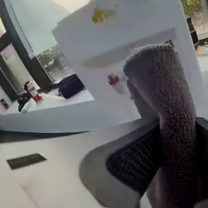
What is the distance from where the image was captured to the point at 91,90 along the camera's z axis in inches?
16.41

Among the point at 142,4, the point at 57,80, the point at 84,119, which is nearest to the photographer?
the point at 142,4

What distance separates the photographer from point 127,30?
0.264m

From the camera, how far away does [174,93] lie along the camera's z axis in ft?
0.285

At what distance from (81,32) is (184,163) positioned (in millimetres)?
309

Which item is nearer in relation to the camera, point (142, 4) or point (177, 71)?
point (177, 71)

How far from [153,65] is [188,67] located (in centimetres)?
24.9

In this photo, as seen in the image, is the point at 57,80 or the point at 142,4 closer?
the point at 142,4

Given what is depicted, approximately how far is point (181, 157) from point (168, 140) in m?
0.016

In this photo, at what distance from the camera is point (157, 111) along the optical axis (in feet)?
0.312

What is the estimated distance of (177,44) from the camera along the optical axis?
250 millimetres

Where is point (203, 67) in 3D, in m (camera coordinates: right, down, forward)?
(0.496, -0.166, 0.579)

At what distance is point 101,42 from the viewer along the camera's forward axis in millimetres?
303

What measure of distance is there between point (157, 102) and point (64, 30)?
308 mm

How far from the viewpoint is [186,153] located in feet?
0.290

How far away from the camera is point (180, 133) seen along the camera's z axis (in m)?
0.088

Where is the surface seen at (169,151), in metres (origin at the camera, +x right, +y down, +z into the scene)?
(0.041, 0.035, 0.093)

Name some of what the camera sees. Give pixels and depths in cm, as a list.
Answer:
- dark grey cloth (169, 123): 9.0 cm
- dispenser (128, 48): 29.3 cm
